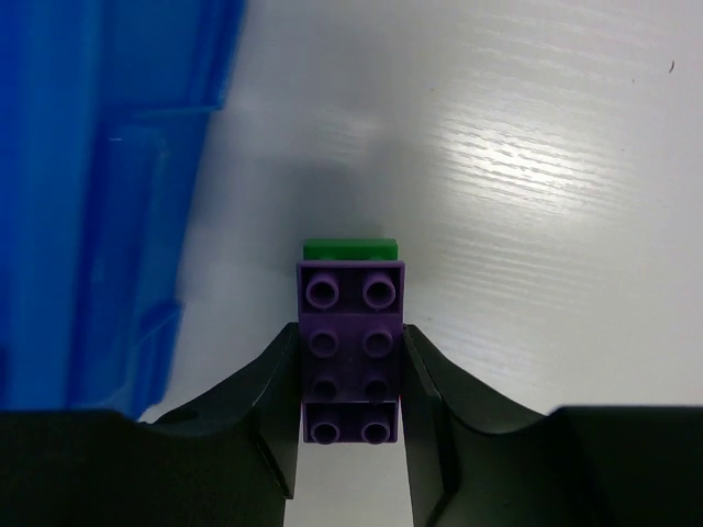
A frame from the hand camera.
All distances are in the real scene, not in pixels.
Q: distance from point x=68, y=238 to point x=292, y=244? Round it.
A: 9 cm
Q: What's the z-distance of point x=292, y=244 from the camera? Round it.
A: 17 cm
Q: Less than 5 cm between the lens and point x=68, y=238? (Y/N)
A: N
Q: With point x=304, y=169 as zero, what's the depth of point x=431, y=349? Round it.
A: -4 cm
